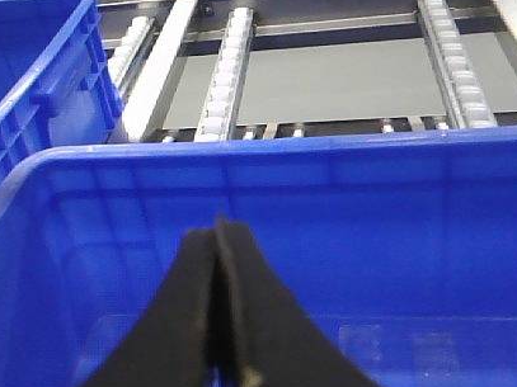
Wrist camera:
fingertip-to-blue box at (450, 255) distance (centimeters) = 35.9
